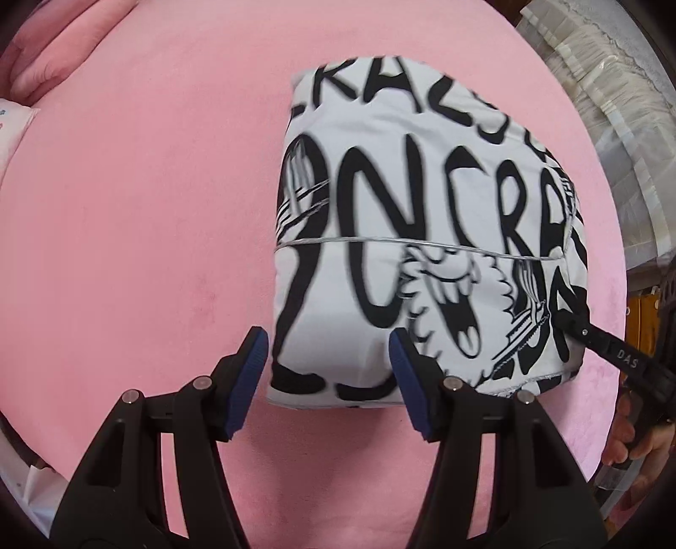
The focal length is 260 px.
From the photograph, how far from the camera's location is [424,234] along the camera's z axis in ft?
0.596

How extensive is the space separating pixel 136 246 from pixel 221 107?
195 millimetres

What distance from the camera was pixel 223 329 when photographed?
0.691ft

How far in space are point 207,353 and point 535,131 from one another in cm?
56.2

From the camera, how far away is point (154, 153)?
0.792ft

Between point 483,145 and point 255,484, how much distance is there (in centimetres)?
39.5

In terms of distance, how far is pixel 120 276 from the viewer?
20.8cm

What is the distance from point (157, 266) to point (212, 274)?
65 mm

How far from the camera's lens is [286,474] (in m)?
0.180

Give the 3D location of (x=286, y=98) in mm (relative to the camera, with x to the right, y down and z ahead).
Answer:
(-56, -212, 268)

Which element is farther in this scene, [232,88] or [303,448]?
[232,88]

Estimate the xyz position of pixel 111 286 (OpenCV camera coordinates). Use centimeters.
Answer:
(-23.5, 1.8, 20.4)

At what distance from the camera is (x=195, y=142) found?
245 mm

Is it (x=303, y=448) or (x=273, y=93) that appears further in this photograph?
(x=273, y=93)

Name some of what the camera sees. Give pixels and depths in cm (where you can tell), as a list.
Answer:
- pink bed sheet (148, 211): 22.4 cm
- folded white garment (380, 220)

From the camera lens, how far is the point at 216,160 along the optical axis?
0.243 metres

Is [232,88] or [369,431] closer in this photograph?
[369,431]

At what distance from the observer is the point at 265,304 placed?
8.60 inches
